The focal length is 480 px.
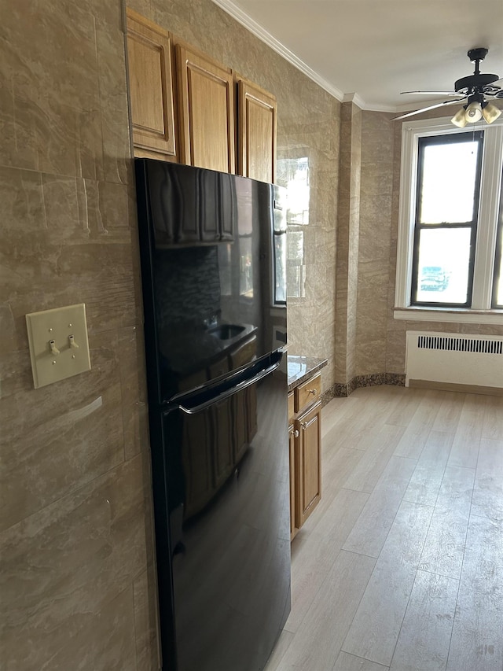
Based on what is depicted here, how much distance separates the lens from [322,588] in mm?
2195

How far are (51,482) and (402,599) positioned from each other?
187 cm

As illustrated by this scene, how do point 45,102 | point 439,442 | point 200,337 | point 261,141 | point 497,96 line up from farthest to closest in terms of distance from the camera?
point 439,442, point 497,96, point 261,141, point 200,337, point 45,102

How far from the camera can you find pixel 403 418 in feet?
13.9

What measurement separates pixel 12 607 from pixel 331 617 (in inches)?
63.8

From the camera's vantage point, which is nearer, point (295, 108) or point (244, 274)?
point (244, 274)

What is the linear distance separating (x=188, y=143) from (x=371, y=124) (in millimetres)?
3503

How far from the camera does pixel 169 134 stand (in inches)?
67.3

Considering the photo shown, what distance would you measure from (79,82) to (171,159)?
3.00 ft

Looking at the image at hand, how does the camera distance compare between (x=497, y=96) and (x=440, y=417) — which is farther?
(x=440, y=417)

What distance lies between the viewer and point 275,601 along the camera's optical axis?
178 cm

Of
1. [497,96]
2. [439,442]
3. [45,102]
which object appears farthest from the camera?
[439,442]

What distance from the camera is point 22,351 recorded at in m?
0.77

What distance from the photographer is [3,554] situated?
2.51ft

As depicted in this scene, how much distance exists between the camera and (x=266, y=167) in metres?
2.38

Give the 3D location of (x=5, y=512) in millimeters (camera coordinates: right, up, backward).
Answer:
(-395, -284, -765)

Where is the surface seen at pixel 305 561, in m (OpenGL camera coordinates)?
(0.27, -1.13, -2.38)

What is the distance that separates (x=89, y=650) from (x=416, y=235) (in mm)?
4825

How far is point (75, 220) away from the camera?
867 millimetres

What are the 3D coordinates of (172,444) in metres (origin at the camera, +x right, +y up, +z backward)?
(-0.19, -0.26, -1.16)

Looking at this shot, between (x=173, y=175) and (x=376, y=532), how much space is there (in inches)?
89.0

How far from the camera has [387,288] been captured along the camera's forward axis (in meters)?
5.04

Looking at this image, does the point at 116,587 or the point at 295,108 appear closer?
the point at 116,587
